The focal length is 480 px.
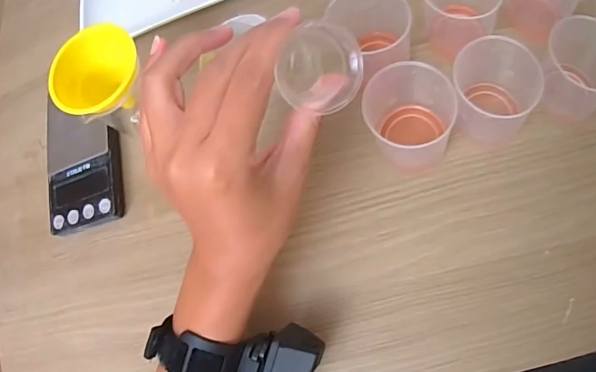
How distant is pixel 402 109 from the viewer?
31.4cm

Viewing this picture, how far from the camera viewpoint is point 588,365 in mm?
259

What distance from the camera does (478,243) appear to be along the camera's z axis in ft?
0.96

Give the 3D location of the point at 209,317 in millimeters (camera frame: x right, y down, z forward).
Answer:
(-48, 71, 250)

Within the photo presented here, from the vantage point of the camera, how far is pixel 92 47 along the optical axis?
0.29 metres

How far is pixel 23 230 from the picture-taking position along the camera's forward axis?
38.2 cm

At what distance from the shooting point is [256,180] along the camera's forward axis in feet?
0.71

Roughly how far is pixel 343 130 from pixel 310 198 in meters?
0.05

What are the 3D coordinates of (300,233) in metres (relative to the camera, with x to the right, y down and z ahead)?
(0.002, 0.032, 0.326)

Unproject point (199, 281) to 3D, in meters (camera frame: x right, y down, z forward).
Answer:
(-0.054, 0.051, 0.252)

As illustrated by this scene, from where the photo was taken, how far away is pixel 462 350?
28.1 centimetres

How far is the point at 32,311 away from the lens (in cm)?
36.4

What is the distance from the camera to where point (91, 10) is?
1.324 feet
